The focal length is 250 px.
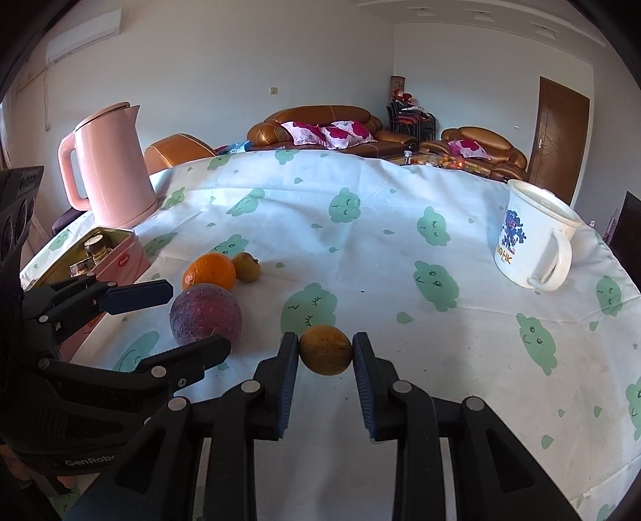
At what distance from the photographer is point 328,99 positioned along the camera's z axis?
8.978 ft

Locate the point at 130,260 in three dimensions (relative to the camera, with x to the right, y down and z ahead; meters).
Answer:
(-0.214, -0.017, 0.211)

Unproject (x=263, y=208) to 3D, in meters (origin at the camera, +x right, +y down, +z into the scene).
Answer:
(-0.083, -0.094, 0.327)

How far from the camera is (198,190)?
0.377 meters

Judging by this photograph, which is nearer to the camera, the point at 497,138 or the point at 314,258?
the point at 314,258

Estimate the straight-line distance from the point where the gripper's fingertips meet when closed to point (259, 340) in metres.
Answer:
0.063

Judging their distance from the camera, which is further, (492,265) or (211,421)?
(492,265)

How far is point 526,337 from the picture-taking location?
0.156 meters

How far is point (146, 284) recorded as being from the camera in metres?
0.138

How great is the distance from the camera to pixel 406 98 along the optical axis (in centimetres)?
309.2

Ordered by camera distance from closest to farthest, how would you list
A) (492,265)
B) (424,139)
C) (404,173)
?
(492,265), (404,173), (424,139)

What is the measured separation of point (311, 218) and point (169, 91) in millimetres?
2527

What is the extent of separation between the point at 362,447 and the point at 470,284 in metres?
0.180

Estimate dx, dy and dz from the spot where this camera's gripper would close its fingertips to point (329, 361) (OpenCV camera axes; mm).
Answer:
(2, 4, -18)

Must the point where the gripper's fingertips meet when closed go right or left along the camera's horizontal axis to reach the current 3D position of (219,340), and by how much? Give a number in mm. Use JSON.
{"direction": "left", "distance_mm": 55}

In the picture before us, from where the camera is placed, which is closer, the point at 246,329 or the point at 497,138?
the point at 246,329

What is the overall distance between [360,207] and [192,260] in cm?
22.4

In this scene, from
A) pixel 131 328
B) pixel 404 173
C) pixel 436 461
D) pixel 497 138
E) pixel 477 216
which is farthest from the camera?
pixel 497 138

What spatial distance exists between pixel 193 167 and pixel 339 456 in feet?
1.632

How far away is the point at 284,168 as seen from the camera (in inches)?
14.04

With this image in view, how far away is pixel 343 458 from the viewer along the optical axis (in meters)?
0.106

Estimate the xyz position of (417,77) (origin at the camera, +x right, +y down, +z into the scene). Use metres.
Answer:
(1.602, -3.382, 2.939)

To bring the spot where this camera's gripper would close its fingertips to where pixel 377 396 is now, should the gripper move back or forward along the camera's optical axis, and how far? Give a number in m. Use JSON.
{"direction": "back", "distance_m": 0.056}

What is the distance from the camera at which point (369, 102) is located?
318.8 cm

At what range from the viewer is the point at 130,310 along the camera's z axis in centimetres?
13.0

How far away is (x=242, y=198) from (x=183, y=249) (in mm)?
135

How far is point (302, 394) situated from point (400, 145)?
3255 mm
